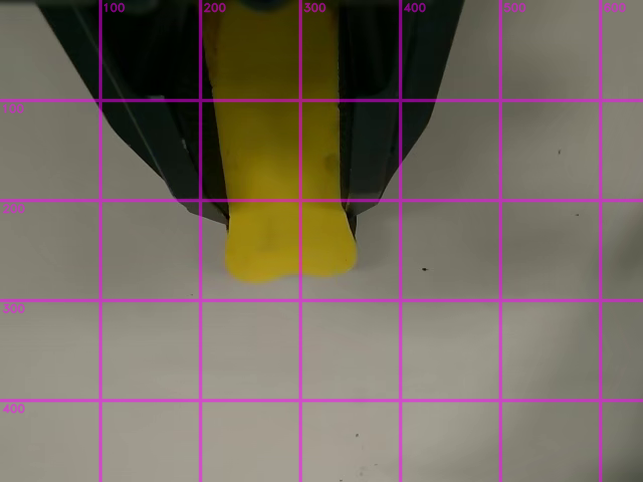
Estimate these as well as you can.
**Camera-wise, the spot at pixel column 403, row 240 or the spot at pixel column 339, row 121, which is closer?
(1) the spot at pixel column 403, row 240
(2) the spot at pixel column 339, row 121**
(2)

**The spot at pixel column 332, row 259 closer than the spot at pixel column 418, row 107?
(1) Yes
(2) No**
(2)

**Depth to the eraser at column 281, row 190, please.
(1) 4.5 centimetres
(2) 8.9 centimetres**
(2)

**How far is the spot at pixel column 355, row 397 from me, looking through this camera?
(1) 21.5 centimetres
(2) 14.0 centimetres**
(2)

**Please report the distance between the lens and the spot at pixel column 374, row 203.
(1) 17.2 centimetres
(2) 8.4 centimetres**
(2)

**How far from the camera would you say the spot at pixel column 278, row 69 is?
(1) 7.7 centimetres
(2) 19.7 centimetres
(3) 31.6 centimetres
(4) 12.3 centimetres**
(1)

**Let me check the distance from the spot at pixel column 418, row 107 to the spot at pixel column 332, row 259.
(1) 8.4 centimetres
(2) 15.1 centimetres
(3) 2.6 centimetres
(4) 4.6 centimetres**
(4)

